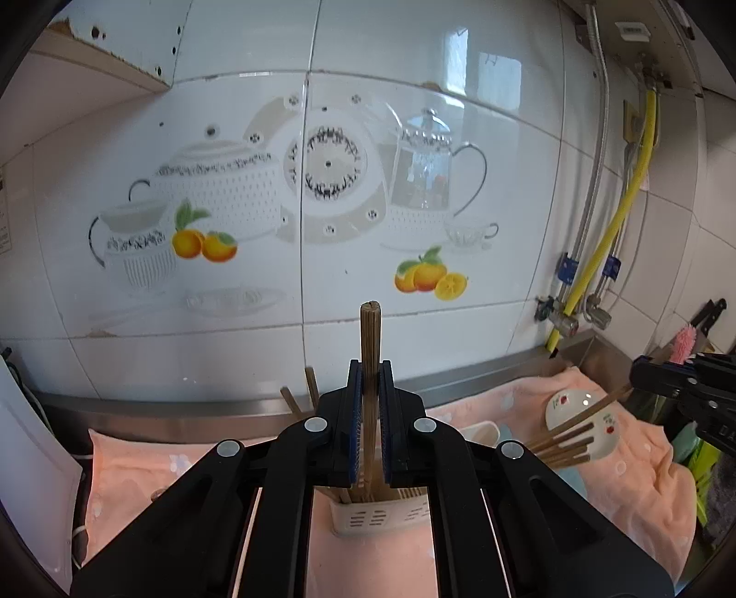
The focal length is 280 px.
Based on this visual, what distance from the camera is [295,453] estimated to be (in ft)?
0.216

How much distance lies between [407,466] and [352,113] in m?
0.252

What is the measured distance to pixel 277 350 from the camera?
11.83 inches

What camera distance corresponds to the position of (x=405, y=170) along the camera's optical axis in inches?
9.83

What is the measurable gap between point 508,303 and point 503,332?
5.4 cm

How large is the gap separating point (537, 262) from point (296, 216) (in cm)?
33.7

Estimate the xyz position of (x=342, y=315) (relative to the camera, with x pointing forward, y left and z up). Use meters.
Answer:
(0.304, 0.031, -0.019)

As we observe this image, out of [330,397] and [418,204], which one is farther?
[418,204]

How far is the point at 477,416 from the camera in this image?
17.21 inches

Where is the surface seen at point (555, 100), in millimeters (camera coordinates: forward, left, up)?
(248, -245, 261)

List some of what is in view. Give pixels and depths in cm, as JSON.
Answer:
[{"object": "white holder", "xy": [368, 518], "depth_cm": 22.6}]

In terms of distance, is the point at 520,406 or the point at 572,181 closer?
the point at 572,181

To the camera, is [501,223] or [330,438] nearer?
[330,438]

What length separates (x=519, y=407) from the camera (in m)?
0.460

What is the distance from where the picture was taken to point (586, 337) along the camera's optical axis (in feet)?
1.660

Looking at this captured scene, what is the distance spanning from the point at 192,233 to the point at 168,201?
0.040m

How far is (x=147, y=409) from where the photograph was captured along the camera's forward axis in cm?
26.7

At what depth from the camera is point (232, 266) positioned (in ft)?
0.794
